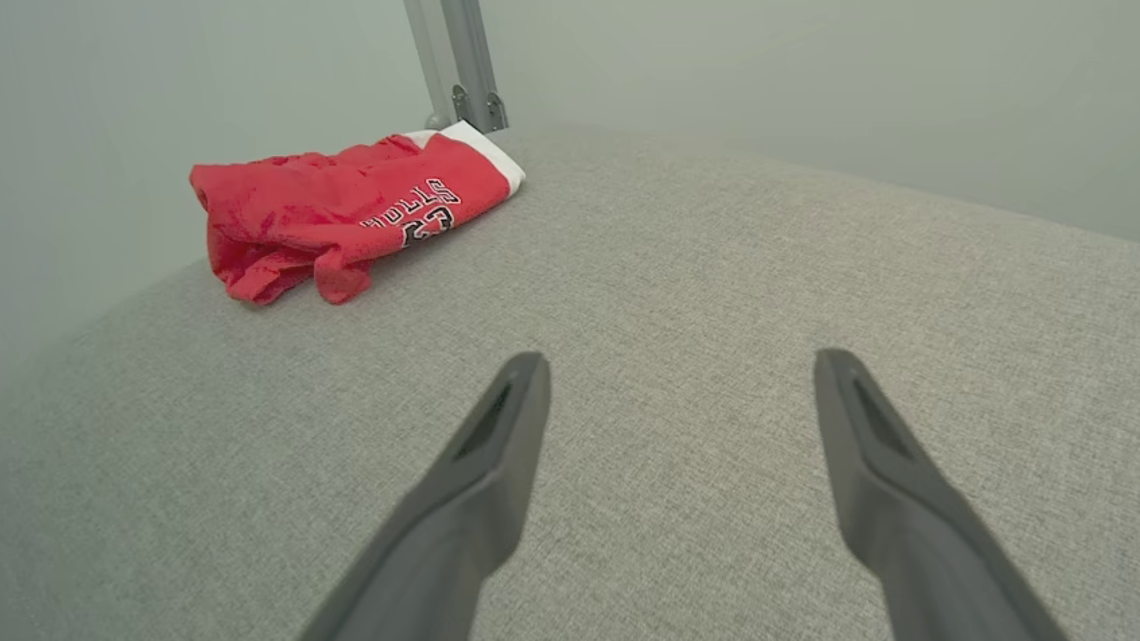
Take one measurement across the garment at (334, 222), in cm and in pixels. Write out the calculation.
Real span ≈ 18.4 cm
Edges: (207, 244), (514, 193)
Span in pixels = √((514 - 207)² + (244 - 193)²) = 311 px
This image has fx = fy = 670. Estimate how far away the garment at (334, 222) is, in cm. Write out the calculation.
Distance = focal length · real span / span in pixels = 670 · 18.4 / 311 = 39.6 cm
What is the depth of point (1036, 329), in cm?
30.2
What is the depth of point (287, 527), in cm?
26.0
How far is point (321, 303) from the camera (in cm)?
37.4
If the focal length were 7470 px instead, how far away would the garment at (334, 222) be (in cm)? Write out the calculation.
Distance = focal length · real span / span in pixels = 7470 · 18.4 / 311 = 442.0 cm
